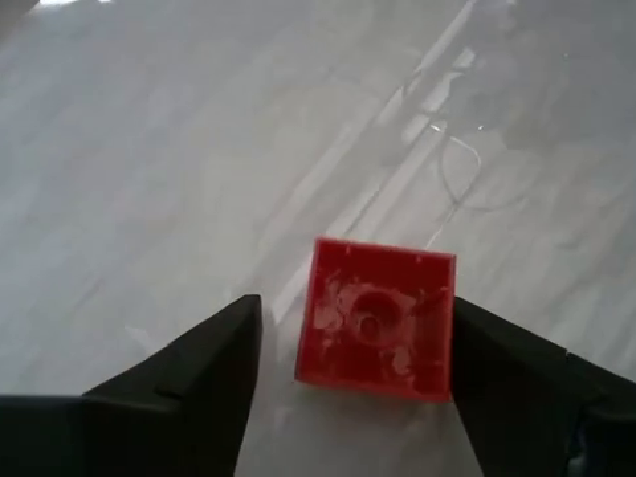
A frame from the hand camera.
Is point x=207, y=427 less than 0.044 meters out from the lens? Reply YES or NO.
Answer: NO
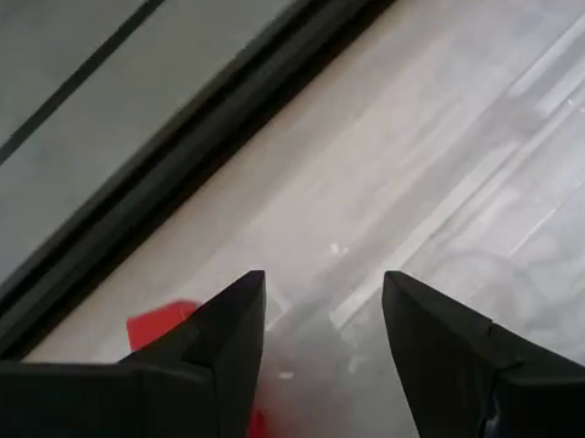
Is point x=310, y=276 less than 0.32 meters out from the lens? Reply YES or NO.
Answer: YES
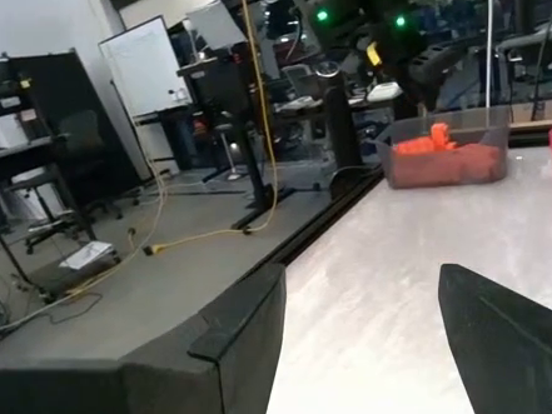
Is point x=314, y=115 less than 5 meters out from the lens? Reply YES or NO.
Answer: YES
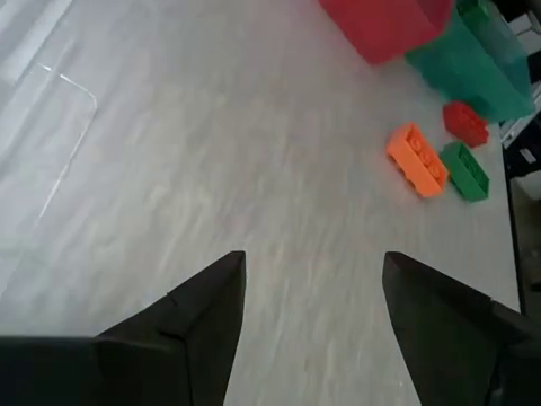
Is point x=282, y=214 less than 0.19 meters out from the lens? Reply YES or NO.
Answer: NO
